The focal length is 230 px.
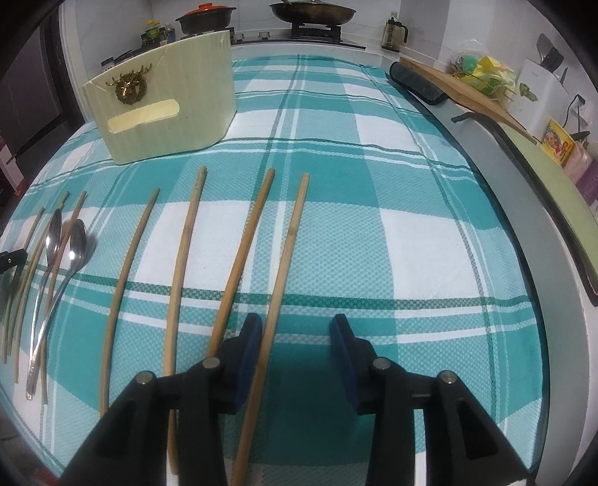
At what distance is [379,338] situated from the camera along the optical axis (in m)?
0.119

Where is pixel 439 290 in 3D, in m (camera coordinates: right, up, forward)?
(0.099, -0.022, 0.134)

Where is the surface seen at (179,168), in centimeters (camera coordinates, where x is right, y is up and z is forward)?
(-11.5, 9.0, 19.5)

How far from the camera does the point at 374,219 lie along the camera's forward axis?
0.163m

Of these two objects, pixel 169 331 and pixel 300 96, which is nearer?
pixel 169 331

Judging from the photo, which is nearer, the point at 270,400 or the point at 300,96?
the point at 270,400

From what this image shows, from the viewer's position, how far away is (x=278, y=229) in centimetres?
15.6

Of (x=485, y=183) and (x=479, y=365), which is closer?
(x=479, y=365)

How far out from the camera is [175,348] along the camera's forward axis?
113mm

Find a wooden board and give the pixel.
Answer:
(459, 89)

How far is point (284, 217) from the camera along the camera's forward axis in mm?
163

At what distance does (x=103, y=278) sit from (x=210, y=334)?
106 mm

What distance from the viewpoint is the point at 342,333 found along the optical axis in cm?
9.7

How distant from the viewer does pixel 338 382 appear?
0.107 metres

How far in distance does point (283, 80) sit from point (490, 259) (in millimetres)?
433

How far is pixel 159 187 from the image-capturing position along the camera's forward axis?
0.181m

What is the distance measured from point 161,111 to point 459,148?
372 millimetres

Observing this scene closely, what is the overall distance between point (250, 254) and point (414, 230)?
12.2cm

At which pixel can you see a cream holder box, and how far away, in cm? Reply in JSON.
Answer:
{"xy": [168, 108], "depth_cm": 16.1}
